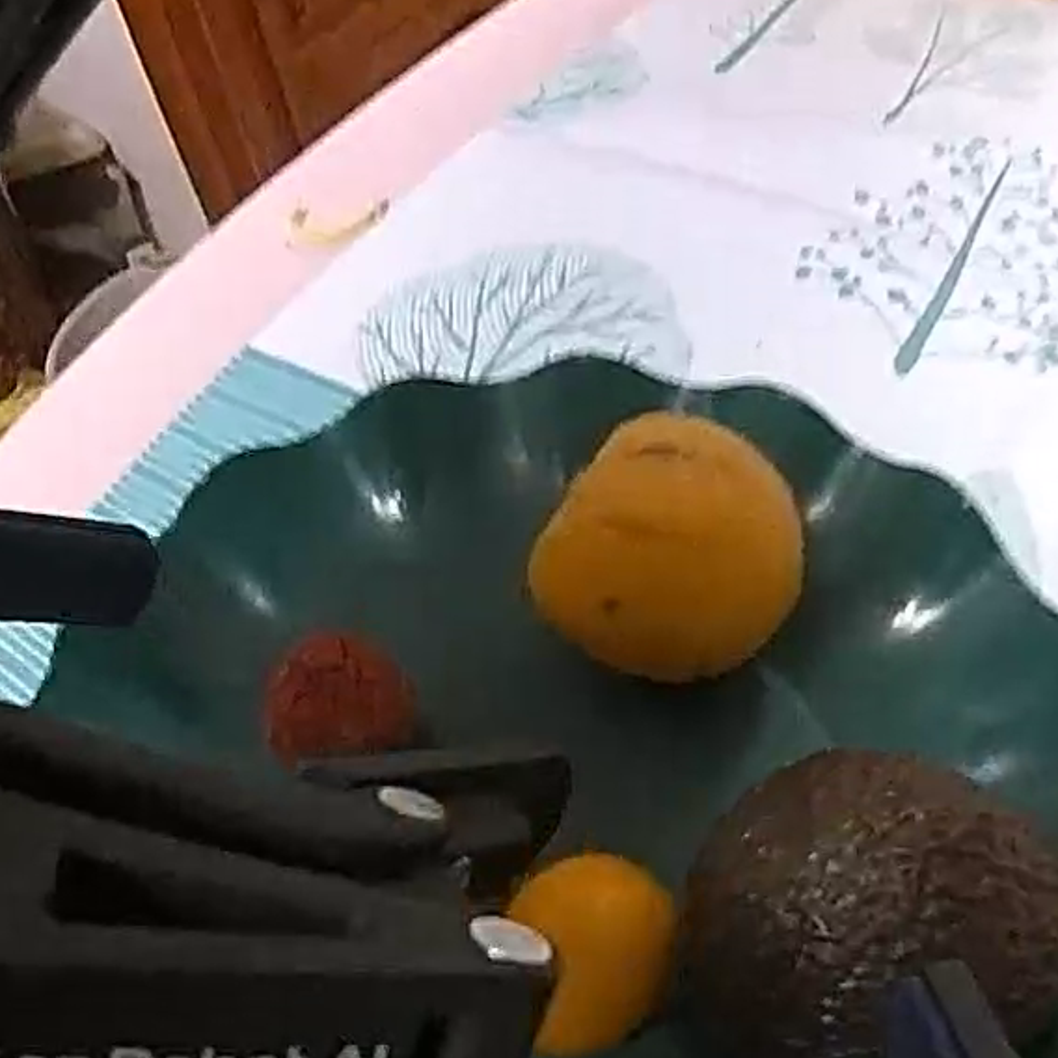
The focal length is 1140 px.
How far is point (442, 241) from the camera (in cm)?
33.8
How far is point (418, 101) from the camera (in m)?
0.384
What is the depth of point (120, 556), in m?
0.187
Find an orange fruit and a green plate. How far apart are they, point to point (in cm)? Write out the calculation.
Orange fruit: pixel (606, 915), depth ≈ 19.1 cm
Green plate: pixel (399, 520), depth ≈ 26.5 cm
Offset in the image plane ≈ 9.3 cm
Depth offset = 26.5 − 19.1 = 7.4 cm
Total distance = √(offset in the image plane² + depth offset²) = √(9.3² + 7.4²) = 11.9 cm
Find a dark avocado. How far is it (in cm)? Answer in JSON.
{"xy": [844, 872], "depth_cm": 16.6}
